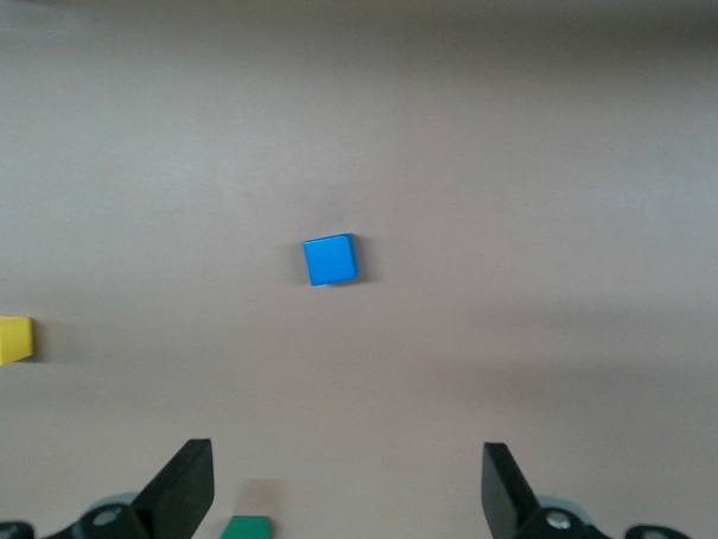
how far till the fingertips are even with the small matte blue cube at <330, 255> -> Along the tool axis, the small matte blue cube at <330, 255> sits beyond the tool tip by 34.3 centimetres.
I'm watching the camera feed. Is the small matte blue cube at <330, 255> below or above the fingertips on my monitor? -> In the image, the small matte blue cube at <330, 255> is above the fingertips.
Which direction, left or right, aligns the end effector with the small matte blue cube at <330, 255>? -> From the hand's current position, the small matte blue cube at <330, 255> is to the left.
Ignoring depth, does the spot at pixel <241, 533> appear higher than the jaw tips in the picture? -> No.
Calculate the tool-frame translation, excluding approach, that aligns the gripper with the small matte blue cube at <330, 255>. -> Aligning the claw with the small matte blue cube at <330, 255> in gripper coordinates takes 4.3 centimetres left and 5.4 centimetres up.
